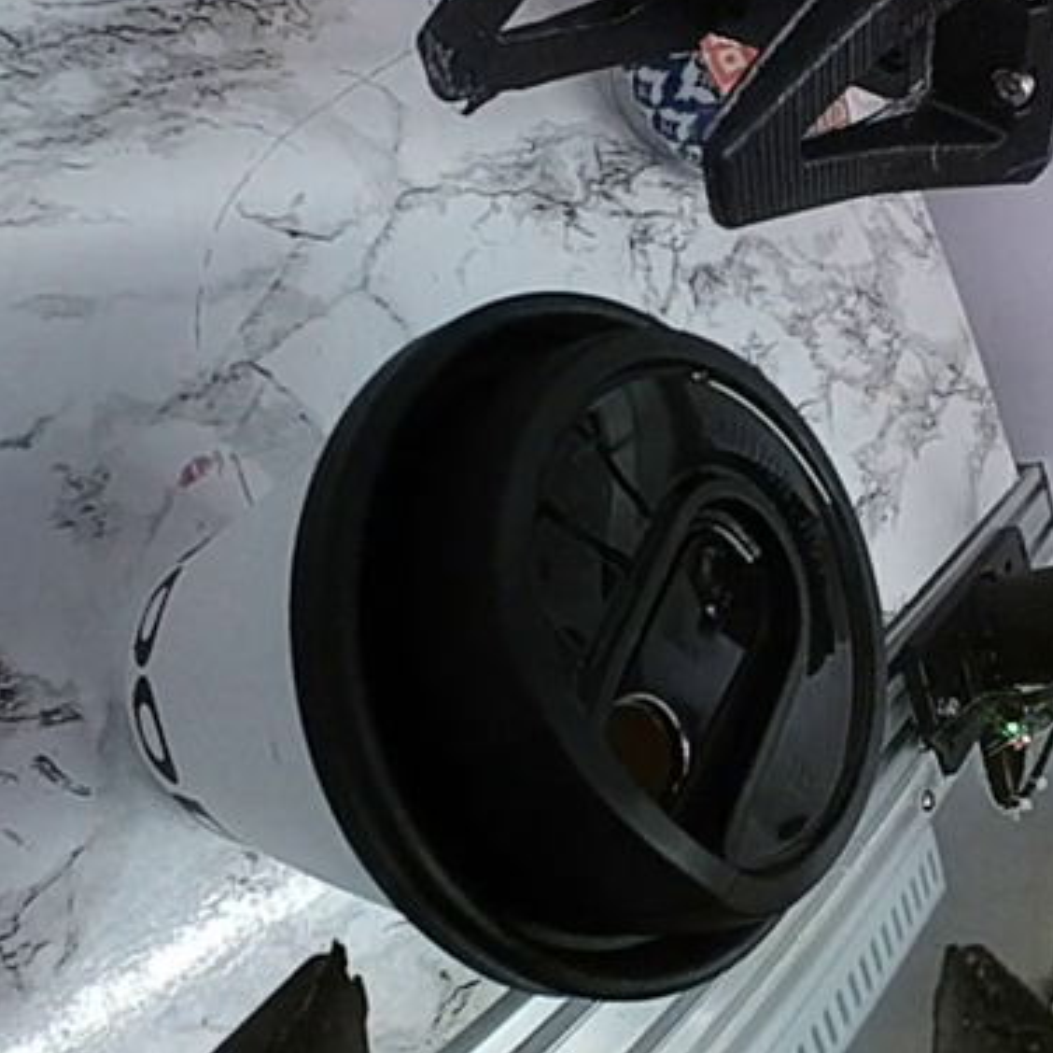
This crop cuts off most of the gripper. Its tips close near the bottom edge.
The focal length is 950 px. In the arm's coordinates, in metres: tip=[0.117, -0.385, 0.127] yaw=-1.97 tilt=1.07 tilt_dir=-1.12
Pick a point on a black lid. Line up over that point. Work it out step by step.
Black lid: at (586, 628)
Where the gripper would land: (619, 1000)
Gap right in the picture ≈ -0.013 m
Gap up in the picture ≈ 0.040 m
Picture right, in the arm's axes = (cos(yaw), sin(yaw)) = (cos(-1.97), sin(-1.97)) = (-0.389, -0.921)
Picture up, in the arm's axes = (-sin(yaw), cos(yaw)) = (0.921, -0.389)
Move = gap right * picture right + gap up * picture up = -0.013 * (-0.389, -0.921) + 0.040 * (0.921, -0.389) = (0.042, -0.004) m
New position = tip + move = (0.117, -0.385) + (0.042, -0.004) = (0.159, -0.389) m
Distance to move = sqrt(0.042^2 + (-0.004)^2) = 0.042 m
Already lined up (within 0.02 m)? 0.042 >= 0.02, so no
